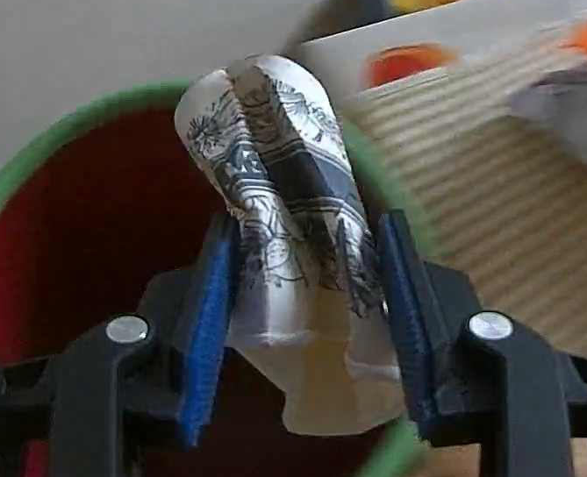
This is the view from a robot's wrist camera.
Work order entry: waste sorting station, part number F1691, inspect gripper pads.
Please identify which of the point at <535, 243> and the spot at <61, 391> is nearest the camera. The spot at <61, 391>.
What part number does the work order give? Part number F1691.
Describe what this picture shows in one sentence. A gripper with blue-padded fingers holds a crumpled, printed paper item over a round, dark red container with a green rim.
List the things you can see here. A black and blue gripper, a crumpled printed paper item, a round red container with a green rim, a ridged tan surface and some blurry colourful items.
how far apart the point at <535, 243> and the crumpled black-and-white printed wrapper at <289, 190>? 19 centimetres.
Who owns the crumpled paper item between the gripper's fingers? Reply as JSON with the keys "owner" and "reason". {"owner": null, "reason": "The photo can't show who owns it."}
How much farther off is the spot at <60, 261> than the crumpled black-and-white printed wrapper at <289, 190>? 20 centimetres.
